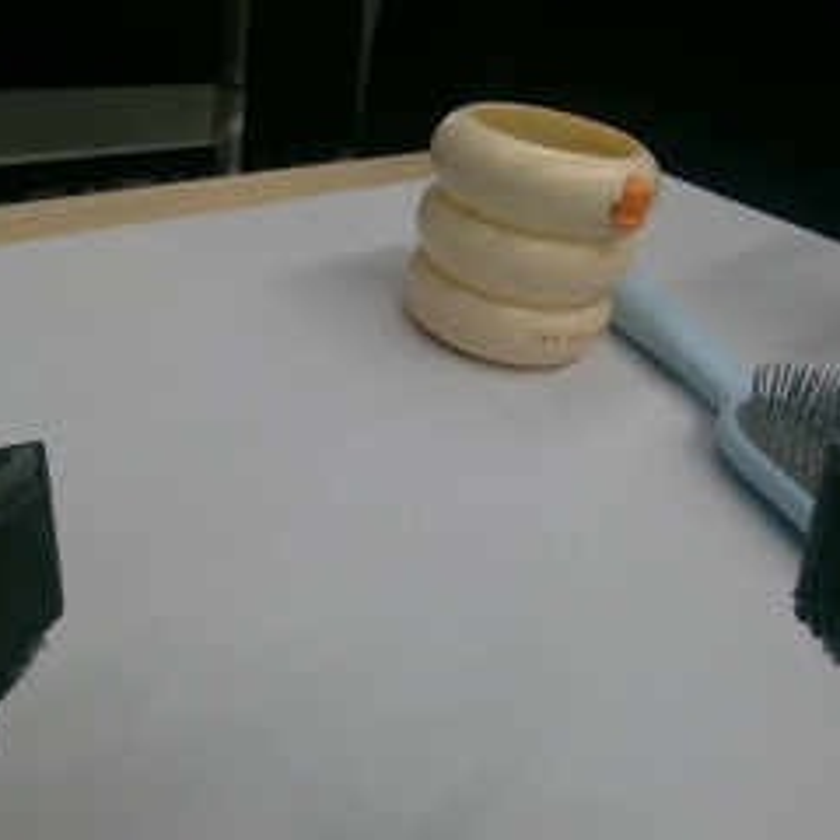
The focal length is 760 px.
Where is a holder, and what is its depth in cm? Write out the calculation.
Position in the image: (530, 239)
Edges: (419, 215), (631, 259)
Apparent size = √((631 - 419)² + (259 - 215)²) = 217 px
True size ≈ 9.6 cm
Depth = focal length · true size / apparent size = 760 · 9.6 / 217 = 33.6 cm
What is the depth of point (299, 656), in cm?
20.8
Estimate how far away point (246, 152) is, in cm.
202.0
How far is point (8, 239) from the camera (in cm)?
39.2
